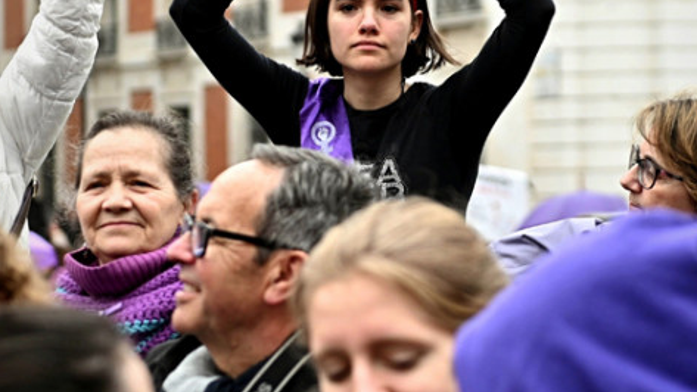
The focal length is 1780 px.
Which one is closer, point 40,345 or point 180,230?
point 40,345

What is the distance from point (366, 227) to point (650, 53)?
24870 mm

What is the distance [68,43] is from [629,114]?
23.2 meters

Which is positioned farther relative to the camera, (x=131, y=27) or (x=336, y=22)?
(x=131, y=27)

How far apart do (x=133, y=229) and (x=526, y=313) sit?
2.41m

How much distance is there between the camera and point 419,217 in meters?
2.97

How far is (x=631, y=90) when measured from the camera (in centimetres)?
2728

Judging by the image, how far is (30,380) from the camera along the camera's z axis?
2270 millimetres

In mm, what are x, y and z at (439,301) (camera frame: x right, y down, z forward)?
(145, 167, 2822)

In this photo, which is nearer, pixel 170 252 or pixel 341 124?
pixel 170 252

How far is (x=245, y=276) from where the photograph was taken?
372 centimetres

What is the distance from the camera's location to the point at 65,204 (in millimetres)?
5605

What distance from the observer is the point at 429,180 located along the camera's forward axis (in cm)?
449

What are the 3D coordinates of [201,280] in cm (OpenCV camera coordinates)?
(-31, 18, 373)

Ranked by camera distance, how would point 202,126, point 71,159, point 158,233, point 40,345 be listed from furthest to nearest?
point 202,126
point 71,159
point 158,233
point 40,345

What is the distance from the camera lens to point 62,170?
5785 mm

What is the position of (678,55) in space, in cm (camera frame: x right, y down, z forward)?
(503, -214, 2719)

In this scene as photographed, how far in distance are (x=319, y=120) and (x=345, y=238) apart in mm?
1880

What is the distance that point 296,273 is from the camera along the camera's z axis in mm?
3721

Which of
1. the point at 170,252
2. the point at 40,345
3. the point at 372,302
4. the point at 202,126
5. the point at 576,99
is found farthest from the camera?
the point at 202,126

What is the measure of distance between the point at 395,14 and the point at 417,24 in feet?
0.74

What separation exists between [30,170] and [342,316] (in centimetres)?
248

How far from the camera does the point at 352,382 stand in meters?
2.76
